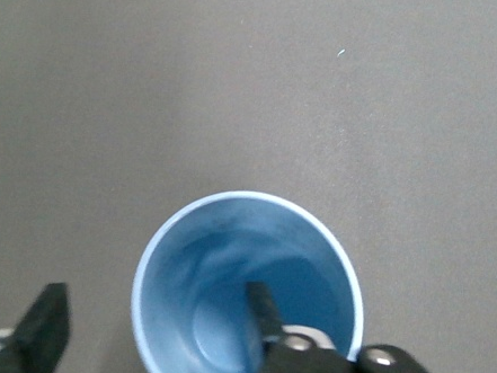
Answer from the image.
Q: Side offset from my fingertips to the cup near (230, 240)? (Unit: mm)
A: It comes to 31 mm to the right.
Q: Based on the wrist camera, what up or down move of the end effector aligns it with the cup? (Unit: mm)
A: 20 mm up in the wrist view.
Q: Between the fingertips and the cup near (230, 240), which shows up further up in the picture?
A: The cup near (230, 240) is further up in the picture.
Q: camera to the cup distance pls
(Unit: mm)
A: The cup sits about 201 mm away.
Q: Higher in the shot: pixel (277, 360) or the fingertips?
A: In the shot, the fingertips appear higher than pixel (277, 360).
